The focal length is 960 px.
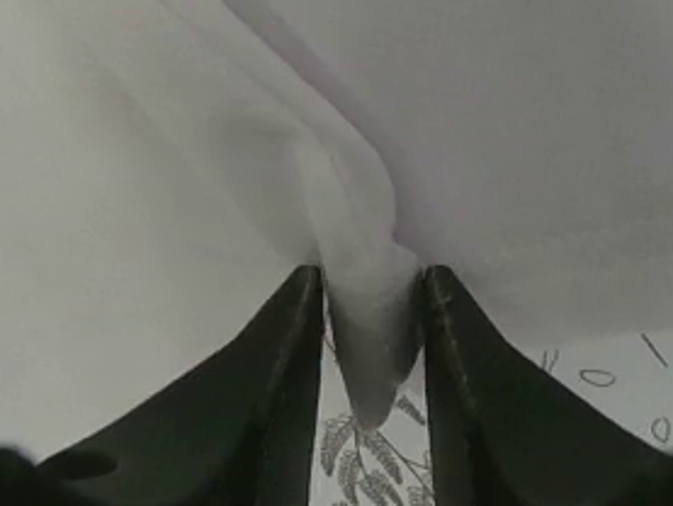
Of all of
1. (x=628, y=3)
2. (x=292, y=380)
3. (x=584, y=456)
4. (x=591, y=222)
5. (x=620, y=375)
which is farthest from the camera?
(x=620, y=375)

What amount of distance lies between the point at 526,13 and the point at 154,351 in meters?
0.090

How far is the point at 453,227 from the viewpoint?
0.496ft

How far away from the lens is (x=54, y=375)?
181 mm

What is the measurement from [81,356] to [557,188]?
3.58 inches

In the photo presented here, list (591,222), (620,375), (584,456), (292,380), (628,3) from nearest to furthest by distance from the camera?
(584,456) < (292,380) < (628,3) < (591,222) < (620,375)

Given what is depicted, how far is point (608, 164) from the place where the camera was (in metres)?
0.142

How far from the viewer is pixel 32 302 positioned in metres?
0.171

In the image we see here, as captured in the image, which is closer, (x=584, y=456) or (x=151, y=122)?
(x=584, y=456)

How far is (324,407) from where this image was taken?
18.0 centimetres

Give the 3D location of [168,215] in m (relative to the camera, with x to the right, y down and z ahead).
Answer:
(-0.027, -0.006, 0.157)

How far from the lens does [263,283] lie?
0.163 meters

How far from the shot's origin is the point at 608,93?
0.445 feet

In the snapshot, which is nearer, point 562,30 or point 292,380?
point 292,380

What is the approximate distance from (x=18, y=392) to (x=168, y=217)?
53 millimetres

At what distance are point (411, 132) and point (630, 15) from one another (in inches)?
1.41

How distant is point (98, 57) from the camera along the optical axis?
0.140m

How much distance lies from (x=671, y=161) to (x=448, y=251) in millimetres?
37

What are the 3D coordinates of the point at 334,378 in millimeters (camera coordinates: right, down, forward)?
(0, 22, 175)

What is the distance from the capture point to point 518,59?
5.29 inches

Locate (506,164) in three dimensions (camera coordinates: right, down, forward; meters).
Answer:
(0.026, -0.014, 0.144)

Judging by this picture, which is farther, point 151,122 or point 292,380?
point 151,122

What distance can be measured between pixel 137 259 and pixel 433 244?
5.0 centimetres
